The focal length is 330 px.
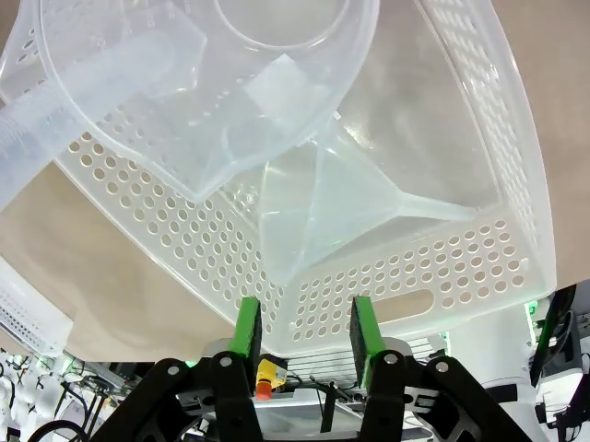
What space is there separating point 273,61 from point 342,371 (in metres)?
0.740

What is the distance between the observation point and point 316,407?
2.602ft

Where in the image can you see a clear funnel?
[347,211]

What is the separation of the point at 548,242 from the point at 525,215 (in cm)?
2.7

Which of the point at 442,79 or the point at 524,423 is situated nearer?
the point at 442,79

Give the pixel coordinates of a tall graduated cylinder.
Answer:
(51, 106)

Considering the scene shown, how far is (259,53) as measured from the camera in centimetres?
17.6

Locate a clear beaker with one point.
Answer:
(183, 137)

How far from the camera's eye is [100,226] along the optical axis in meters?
0.312

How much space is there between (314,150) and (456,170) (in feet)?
0.315

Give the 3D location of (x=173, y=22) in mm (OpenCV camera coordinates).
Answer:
(-74, -123, 167)

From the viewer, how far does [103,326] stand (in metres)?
0.510

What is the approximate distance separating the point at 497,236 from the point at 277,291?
0.585 feet

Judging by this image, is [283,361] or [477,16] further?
[283,361]

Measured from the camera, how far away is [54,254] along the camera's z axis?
37.8 cm

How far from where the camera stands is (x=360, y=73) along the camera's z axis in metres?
0.174

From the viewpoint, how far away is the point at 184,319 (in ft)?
1.349

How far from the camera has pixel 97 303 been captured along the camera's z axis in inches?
17.63

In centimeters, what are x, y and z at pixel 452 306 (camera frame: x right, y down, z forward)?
(9.8, 5.1, 19.0)

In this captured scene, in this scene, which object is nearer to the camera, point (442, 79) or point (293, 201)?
point (442, 79)
